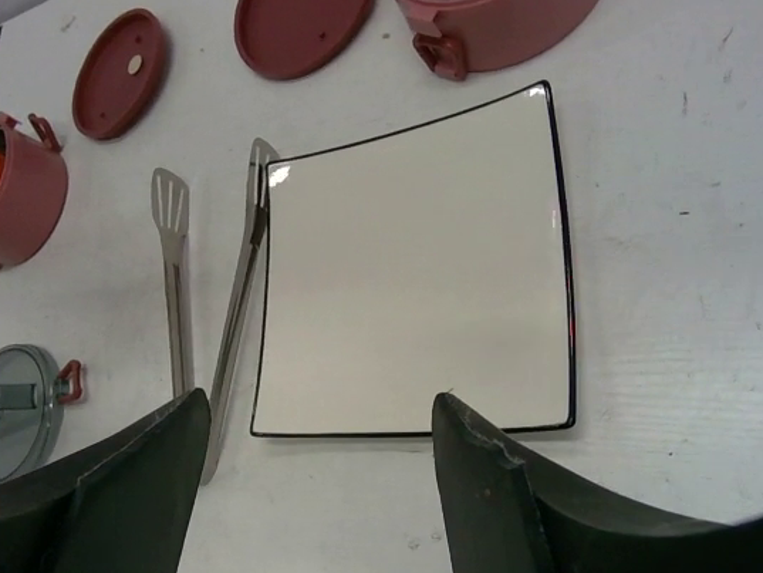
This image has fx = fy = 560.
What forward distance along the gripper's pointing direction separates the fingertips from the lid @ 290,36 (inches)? The lid @ 290,36 is 17.1 in ahead.
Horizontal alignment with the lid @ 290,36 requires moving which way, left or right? Left.
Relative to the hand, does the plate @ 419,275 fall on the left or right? Going by the photo, right.
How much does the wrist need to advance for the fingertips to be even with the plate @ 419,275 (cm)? 18.7 cm or so.
